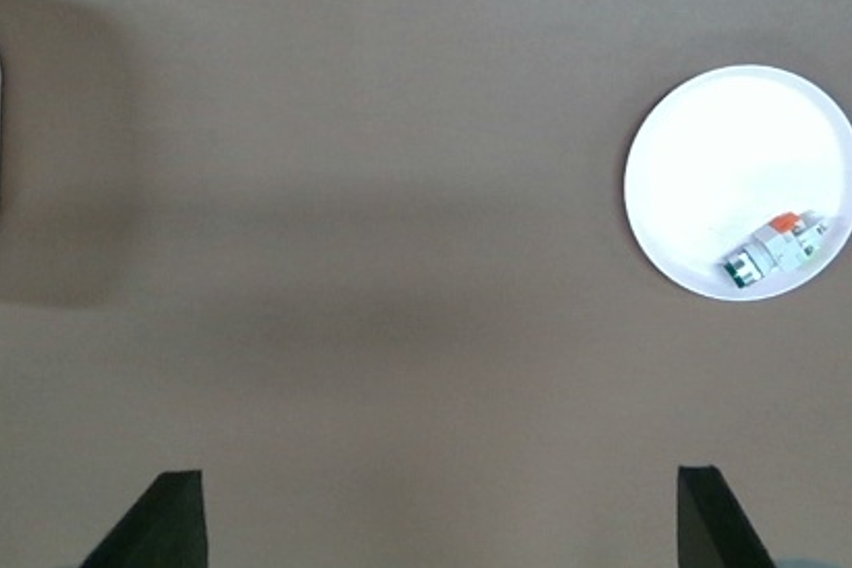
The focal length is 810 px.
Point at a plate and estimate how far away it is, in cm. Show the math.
Position in the image: (745, 146)
Edges: (744, 67), (744, 299)
Apparent span = 299 - 67 = 232 px
Actual span ≈ 18.1 cm
Depth = focal length * actual span / apparent span = 810 * 18.1 / 232 = 63.2 cm
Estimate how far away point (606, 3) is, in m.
0.62
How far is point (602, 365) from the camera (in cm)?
66.5
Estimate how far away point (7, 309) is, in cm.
67.7
